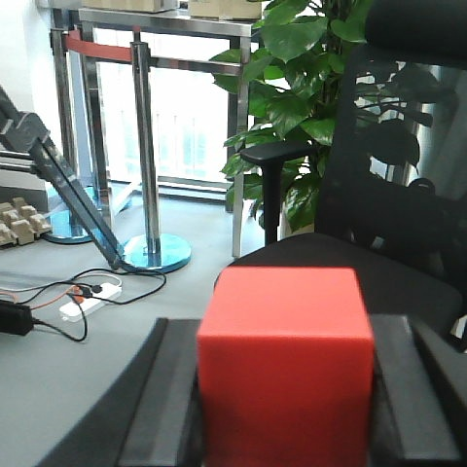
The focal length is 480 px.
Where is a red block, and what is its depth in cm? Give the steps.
Position in the image: (285, 340)
Edges: (198, 366), (372, 366)
Size in pixels = 372 - 198 = 174 px
True size: about 3.0 cm
Distance from the camera = focal length * true size / size in pixels = 480 * 3.0 / 174 = 8.3 cm
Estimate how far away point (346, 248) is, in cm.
128.5
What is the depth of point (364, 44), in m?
1.256
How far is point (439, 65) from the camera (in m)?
1.160
